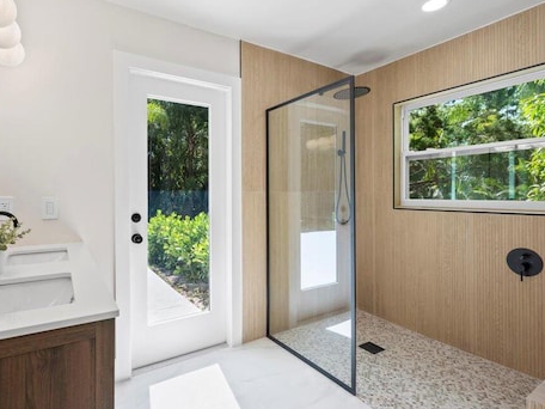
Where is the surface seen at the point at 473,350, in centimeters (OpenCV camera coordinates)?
(147, 108, 257)

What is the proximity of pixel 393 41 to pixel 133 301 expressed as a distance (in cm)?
281

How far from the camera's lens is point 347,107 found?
77.3 inches

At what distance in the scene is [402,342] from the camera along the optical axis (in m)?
2.74

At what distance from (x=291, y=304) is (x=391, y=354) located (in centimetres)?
82

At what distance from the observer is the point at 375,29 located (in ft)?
8.06

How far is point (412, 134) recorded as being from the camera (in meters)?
3.00

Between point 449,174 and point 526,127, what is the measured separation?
58 cm

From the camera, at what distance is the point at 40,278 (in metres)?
1.19

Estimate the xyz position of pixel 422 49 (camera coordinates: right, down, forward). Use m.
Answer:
(1.25, -1.32, 2.79)

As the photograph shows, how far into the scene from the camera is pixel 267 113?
2.63 metres

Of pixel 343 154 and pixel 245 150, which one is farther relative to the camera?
pixel 245 150

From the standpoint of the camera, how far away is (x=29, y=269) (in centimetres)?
127

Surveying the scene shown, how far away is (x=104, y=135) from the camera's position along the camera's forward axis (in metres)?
1.90

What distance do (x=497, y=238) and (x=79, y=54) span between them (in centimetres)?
304

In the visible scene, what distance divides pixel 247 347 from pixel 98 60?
2.29m

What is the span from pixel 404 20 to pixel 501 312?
2.16 metres

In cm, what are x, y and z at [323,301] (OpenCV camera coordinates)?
(34, 68, 232)

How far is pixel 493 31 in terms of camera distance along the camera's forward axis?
2395 millimetres

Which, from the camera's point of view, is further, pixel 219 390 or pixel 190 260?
pixel 190 260

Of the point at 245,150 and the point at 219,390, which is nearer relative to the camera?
the point at 219,390
